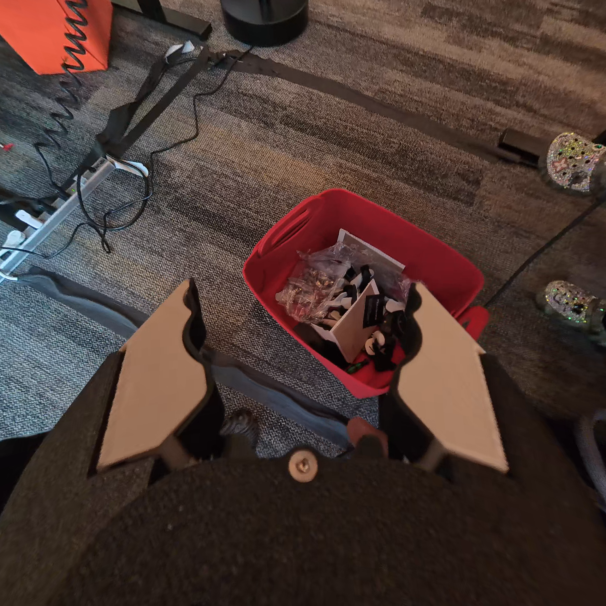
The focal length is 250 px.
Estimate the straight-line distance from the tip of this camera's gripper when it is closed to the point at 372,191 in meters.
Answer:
0.86

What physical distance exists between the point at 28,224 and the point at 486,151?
156.5 cm

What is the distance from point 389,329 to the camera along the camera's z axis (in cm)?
72.9

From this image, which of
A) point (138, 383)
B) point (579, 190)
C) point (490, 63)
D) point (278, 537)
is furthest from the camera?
point (490, 63)

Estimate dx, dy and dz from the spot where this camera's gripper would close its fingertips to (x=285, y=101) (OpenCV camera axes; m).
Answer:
(-0.069, -0.781, 0.851)

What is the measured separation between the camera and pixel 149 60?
1066mm

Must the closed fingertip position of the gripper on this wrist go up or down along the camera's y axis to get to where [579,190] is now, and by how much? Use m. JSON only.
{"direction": "up", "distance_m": 0.197}

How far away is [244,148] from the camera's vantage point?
94.4cm

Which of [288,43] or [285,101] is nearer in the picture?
[285,101]

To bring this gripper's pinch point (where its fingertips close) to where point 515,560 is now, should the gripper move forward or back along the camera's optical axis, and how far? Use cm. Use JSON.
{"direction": "back", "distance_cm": 11.2}

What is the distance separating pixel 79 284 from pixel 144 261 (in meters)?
0.21

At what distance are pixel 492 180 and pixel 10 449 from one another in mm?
1299

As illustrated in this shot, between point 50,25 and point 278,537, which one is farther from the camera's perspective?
point 50,25

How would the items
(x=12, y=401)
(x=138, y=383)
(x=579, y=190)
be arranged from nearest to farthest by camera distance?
(x=138, y=383) < (x=579, y=190) < (x=12, y=401)

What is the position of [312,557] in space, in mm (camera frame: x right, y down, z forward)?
(2, 41, 41)

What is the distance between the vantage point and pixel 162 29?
111.7 centimetres

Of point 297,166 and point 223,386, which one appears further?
point 297,166

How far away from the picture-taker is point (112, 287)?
0.80 m

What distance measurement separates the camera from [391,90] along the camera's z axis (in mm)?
1015

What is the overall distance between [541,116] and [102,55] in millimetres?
1732

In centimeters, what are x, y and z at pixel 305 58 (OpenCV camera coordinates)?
(1.1, -102.7, 106.7)

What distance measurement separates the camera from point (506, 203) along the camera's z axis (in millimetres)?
871

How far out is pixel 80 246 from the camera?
838 mm

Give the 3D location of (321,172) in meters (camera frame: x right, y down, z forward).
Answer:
(0.066, -0.468, 0.912)

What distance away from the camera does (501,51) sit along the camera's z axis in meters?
1.07

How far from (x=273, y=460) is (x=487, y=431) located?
0.05 metres

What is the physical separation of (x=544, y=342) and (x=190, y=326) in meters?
0.99
